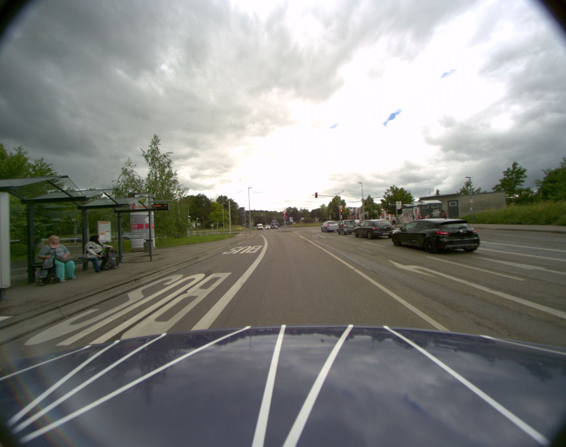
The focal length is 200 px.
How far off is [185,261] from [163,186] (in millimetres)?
12233

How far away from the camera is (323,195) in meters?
34.6

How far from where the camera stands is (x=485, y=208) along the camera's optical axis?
2506 centimetres

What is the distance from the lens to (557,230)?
1197 centimetres

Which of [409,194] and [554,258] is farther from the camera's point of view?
[409,194]

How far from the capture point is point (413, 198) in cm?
3549

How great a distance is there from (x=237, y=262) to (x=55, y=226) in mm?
25851

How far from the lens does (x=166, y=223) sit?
1790 cm

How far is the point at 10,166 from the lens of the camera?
56.6 ft

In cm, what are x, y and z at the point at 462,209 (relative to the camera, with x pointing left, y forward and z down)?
(-2357, 2628, -212)

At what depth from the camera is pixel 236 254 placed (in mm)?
12262

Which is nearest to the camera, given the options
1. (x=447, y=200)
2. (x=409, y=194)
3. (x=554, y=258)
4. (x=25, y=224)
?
(x=25, y=224)

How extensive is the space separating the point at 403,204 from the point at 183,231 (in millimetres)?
35507

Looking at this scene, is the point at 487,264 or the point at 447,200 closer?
the point at 487,264

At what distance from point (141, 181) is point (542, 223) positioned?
33.2 metres

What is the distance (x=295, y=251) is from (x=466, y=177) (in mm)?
22224

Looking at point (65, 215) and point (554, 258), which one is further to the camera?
point (65, 215)

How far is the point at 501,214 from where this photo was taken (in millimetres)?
18509

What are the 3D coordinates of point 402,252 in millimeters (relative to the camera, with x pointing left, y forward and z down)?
(-5683, 9505, 1270)

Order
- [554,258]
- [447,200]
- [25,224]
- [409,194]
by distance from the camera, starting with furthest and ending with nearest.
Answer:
1. [409,194]
2. [447,200]
3. [554,258]
4. [25,224]

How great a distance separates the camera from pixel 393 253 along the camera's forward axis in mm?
9549

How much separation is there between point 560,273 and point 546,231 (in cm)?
1081

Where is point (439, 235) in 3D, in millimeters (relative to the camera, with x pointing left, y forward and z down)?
(-6062, 7742, 391)
